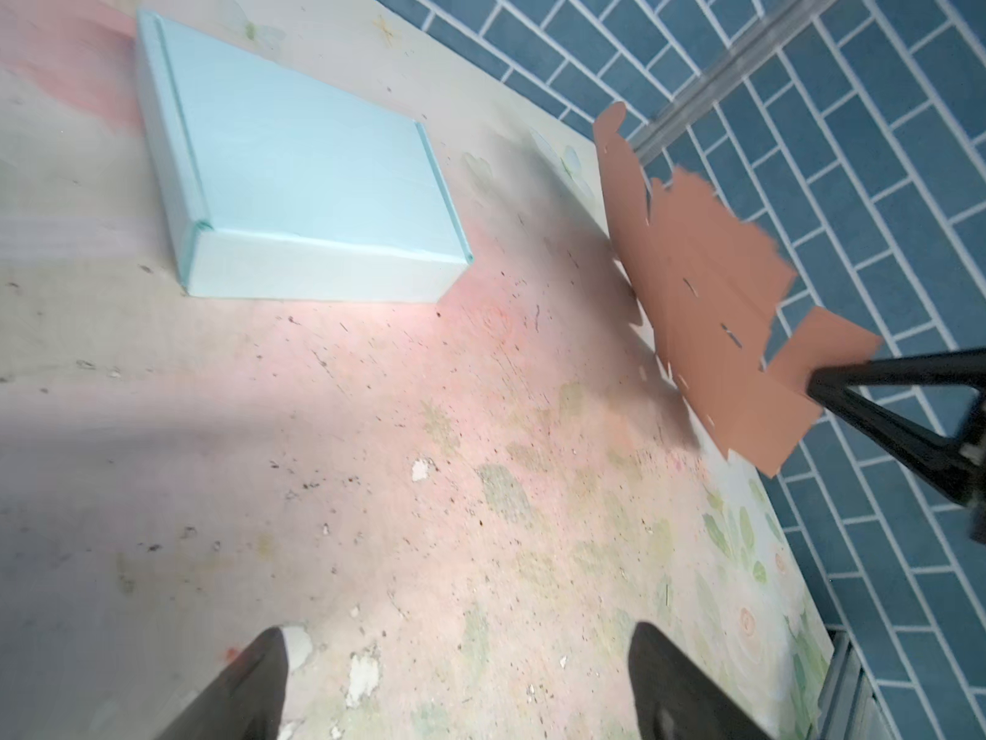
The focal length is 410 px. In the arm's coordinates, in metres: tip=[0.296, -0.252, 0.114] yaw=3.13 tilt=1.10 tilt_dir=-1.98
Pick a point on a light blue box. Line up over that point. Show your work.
Light blue box: pixel (308, 204)
Where the gripper would land: (290, 647)
Error right in the picture ≈ -0.039 m (measured in the arm's xy plane; from this camera angle, the point appears right of the landing spot)
Error up in the picture ≈ 0.172 m
Picture right, in the arm's axes = (cos(yaw), sin(yaw)) = (cos(3.13), sin(3.13)) = (-1.000, 0.012)
Picture up, in the arm's axes = (-sin(yaw), cos(yaw)) = (-0.012, -1.000)
Move = error right × picture right + error up × picture up = -0.039 × (-1.000, 0.012) + 0.172 × (-0.012, -1.000) = (0.037, -0.172) m
New position = tip + move = (0.296, -0.252) + (0.037, -0.172) = (0.333, -0.424) m
Distance to move = √(0.037² + (-0.172)²) = 0.176 m
Lined up before moving (within 0.02 m)? 0.176 ≥ 0.02, so no
